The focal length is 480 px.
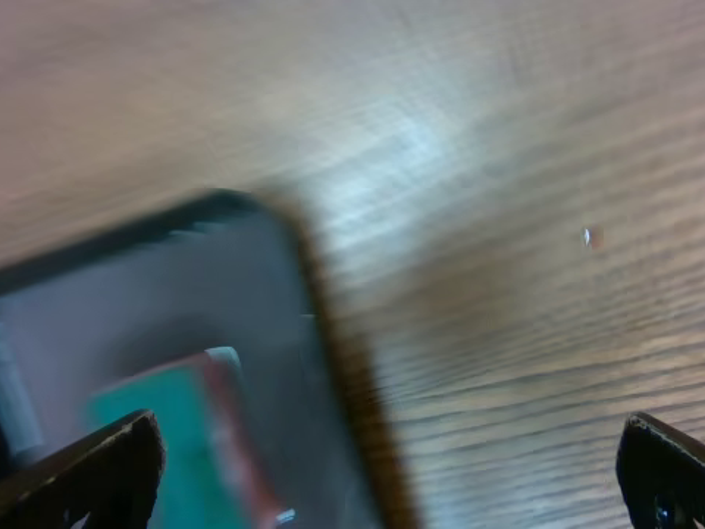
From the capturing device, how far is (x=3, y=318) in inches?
10.04

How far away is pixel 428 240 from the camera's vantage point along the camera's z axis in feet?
0.718

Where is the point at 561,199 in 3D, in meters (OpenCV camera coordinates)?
(0.094, -0.029, 0.207)

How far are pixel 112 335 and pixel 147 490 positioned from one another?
0.173 metres

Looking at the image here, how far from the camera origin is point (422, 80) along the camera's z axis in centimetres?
21.2

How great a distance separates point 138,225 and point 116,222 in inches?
1.09

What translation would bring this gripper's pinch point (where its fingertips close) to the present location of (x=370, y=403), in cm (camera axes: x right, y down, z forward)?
(0.2, 3.3, 13.7)

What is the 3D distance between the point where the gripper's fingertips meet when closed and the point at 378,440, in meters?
0.148

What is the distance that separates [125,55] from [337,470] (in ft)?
0.737

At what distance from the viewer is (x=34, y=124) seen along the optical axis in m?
0.244

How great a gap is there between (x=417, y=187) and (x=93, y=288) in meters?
0.167

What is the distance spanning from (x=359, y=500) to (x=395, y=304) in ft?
0.327

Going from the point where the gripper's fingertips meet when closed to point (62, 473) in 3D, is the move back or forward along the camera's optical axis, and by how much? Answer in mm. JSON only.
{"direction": "back", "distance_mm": 24}

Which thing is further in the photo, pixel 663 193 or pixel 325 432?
pixel 325 432

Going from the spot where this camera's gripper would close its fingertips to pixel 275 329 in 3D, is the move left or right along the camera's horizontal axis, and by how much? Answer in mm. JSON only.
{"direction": "left", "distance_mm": 43}

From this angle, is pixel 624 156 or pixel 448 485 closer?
pixel 624 156

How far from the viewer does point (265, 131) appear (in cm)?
22.6

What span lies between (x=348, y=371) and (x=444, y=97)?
0.443ft

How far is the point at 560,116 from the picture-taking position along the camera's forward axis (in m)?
0.204

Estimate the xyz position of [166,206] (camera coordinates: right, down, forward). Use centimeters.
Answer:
(-8.9, -2.8, 23.7)

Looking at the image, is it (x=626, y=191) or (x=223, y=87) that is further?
(x=223, y=87)

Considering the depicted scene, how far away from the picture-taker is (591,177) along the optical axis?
204 millimetres

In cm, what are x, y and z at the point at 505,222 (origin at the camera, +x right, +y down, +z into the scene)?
(7.0, -1.9, 21.2)

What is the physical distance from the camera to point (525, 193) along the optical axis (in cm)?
20.9

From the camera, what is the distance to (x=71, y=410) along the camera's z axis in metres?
0.255
